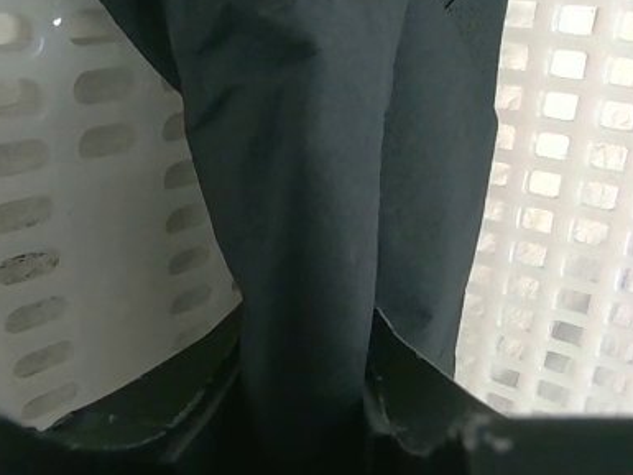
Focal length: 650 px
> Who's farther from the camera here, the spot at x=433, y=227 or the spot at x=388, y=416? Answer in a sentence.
From the camera's viewpoint, the farther of the spot at x=433, y=227 and the spot at x=388, y=416 is the spot at x=433, y=227.
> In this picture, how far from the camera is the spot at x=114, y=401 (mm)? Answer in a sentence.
The distance between the lens and the spot at x=114, y=401 is 83 mm.
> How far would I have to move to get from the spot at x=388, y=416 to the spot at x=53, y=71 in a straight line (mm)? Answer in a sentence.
A string stretched from the spot at x=388, y=416 to the spot at x=53, y=71 would measure 75 mm.
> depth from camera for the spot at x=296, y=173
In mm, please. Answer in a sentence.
The z-distance from the camera to the spot at x=296, y=173 is 77 mm.
